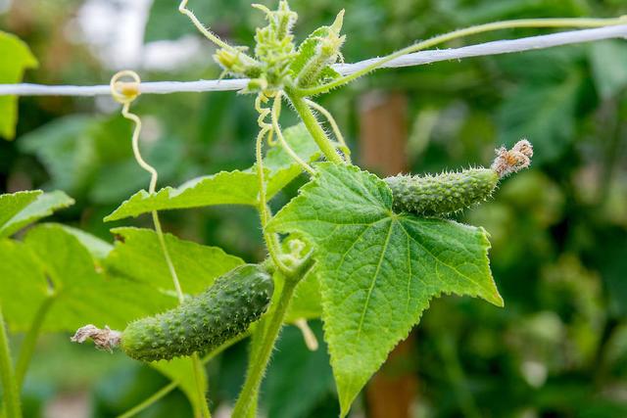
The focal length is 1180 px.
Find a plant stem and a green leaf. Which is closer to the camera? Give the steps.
Plant stem: at (31, 340), depth: about 46.6 cm
Green leaf: at (226, 181), depth: about 38.4 cm
Depths: 38.4 < 46.6
Closer: green leaf
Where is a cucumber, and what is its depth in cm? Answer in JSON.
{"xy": [202, 317], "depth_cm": 35.8}
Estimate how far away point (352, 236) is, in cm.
35.4
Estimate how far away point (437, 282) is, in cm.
35.4
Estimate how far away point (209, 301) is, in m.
0.362
